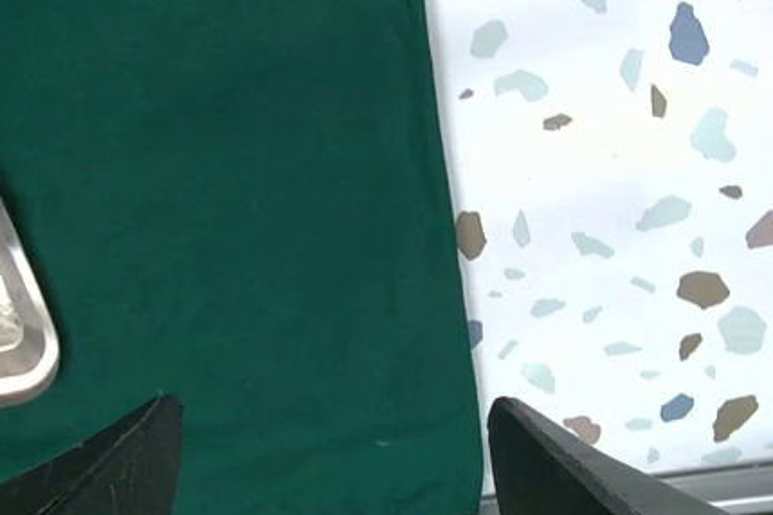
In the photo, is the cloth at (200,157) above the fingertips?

Yes.

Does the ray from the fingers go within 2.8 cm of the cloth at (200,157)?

No.

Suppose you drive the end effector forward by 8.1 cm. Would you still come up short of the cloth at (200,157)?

Yes.

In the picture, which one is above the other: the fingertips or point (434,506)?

The fingertips.

